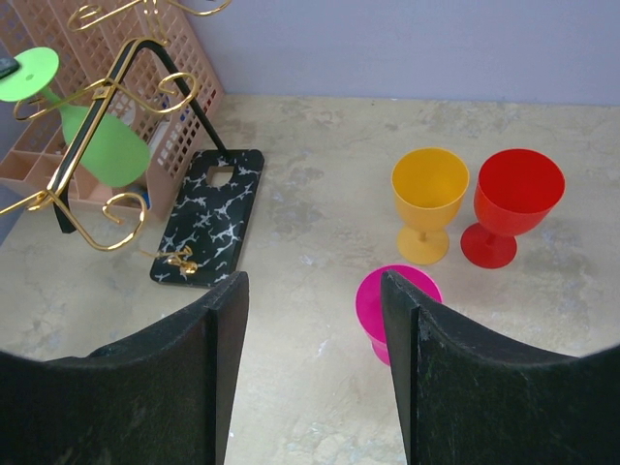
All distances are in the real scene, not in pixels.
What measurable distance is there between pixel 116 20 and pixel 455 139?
1.984 feet

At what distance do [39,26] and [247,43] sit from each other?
1.192 ft

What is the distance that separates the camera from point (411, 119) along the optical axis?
676 millimetres

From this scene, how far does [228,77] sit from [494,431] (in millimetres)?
821

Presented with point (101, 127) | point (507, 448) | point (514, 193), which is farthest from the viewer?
point (101, 127)

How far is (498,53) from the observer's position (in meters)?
0.587

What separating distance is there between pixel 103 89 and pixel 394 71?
465 mm

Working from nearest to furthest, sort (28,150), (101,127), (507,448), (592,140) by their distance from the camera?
1. (507,448)
2. (101,127)
3. (592,140)
4. (28,150)

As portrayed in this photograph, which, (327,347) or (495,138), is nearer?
(327,347)

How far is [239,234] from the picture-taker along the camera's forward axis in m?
0.615

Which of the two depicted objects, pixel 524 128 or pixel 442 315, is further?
pixel 524 128

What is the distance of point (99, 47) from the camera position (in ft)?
2.249

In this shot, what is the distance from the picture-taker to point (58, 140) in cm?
73.7

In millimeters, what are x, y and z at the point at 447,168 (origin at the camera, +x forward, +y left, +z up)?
(441, -152, 81)

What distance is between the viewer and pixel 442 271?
0.539 meters

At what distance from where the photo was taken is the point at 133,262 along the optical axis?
65.2 cm

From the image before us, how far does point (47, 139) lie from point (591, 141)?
100.4 cm

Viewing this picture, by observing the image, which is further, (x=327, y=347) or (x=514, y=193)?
(x=327, y=347)

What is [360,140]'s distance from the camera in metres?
0.676

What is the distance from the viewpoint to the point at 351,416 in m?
0.478

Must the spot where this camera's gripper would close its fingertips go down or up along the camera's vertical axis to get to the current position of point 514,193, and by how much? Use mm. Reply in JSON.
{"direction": "up", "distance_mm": 66}

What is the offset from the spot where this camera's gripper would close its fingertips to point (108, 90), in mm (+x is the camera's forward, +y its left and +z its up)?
(261, 227, 176)

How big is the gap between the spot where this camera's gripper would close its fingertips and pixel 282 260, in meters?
0.451

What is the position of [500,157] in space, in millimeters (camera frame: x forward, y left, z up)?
(416, -203, 88)

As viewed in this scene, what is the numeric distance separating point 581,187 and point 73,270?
0.843 metres

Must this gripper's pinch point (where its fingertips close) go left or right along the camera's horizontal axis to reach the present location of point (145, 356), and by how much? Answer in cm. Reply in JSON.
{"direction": "left", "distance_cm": 3.0}

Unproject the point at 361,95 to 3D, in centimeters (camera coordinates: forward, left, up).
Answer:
(72.6, -8.7, 27.2)
